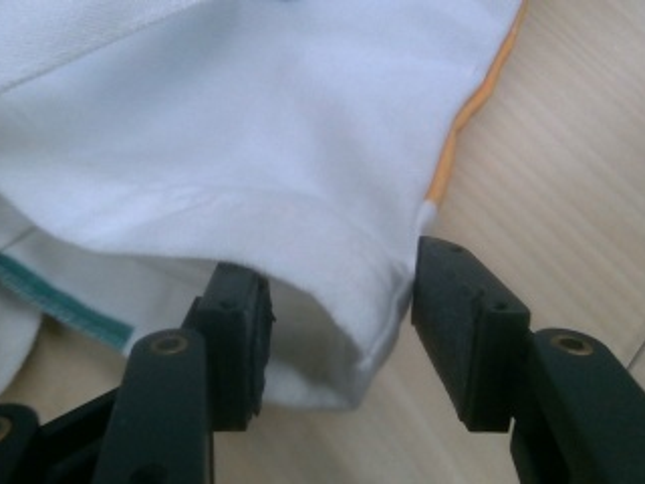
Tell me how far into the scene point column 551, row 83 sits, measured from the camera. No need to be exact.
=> 21 cm
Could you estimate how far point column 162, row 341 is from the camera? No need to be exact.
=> 7 cm
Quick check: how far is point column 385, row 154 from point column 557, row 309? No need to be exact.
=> 8 cm
